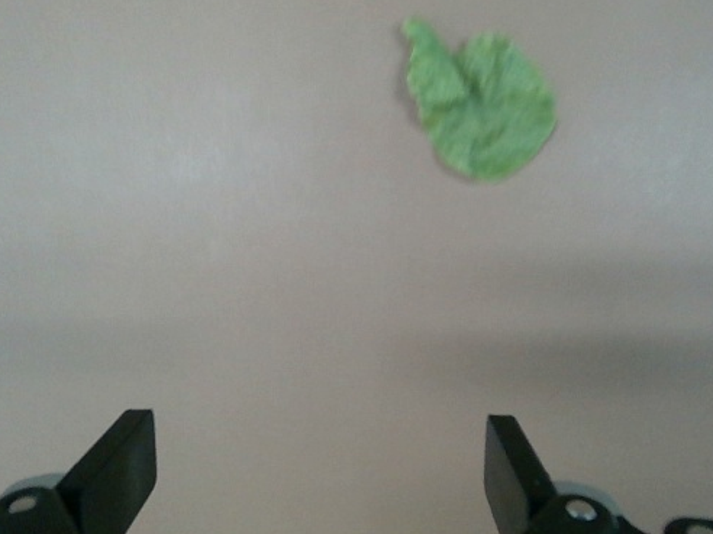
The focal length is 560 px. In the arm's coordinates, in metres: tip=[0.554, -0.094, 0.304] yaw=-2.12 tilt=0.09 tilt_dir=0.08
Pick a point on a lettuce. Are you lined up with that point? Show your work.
Lettuce: at (480, 100)
Spot straight below the gripper: (364, 296)
Offset right in the picture ~ 0.098 m
Offset up in the picture ~ 0.161 m
Picture right, in the arm's axes = (cos(yaw), sin(yaw)) = (cos(-2.12), sin(-2.12)) = (-0.522, -0.853)
Picture up, in the arm's axes = (-sin(yaw), cos(yaw)) = (0.853, -0.522)
Move = offset right * picture right + offset up * picture up = 0.098 * (-0.522, -0.853) + 0.161 * (0.853, -0.522) = (0.086, -0.168) m
New position = tip + move = (0.554, -0.094) + (0.086, -0.168) = (0.640, -0.262) m
Distance to move = sqrt(0.086**2 + (-0.168)**2) = 0.189 m
Lined up (within 0.02 m)? 0.189 >= 0.02, so no
